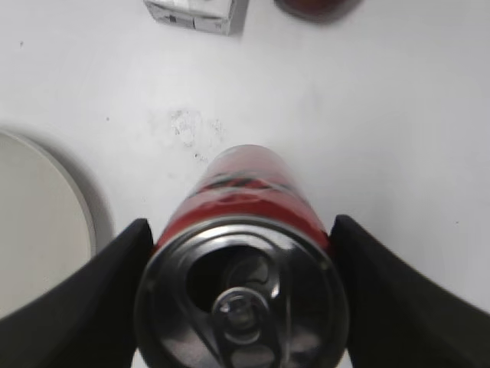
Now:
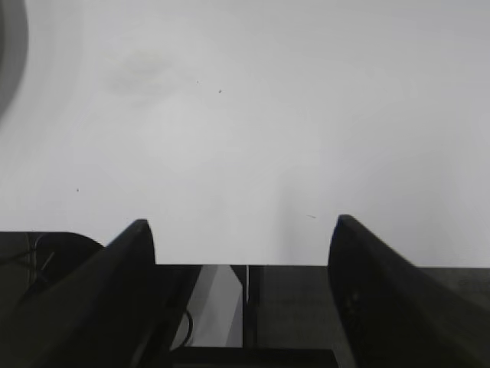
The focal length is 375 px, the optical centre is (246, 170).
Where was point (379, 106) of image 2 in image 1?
out of view
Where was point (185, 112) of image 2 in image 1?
out of view
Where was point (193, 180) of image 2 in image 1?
out of view
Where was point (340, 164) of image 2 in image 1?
out of view
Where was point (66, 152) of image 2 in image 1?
out of view
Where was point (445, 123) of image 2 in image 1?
out of view
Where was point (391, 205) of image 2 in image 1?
out of view
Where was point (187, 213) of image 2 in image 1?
out of view
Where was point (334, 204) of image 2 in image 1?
out of view
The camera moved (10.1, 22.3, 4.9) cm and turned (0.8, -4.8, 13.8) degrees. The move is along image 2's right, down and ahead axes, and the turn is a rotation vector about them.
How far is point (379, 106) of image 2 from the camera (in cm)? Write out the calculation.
Same point in image 1: out of view, so can't triangulate
Depth ~ 27.5 cm
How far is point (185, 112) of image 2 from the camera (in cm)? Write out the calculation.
Same point in image 1: out of view, so can't triangulate
Depth ~ 28.3 cm
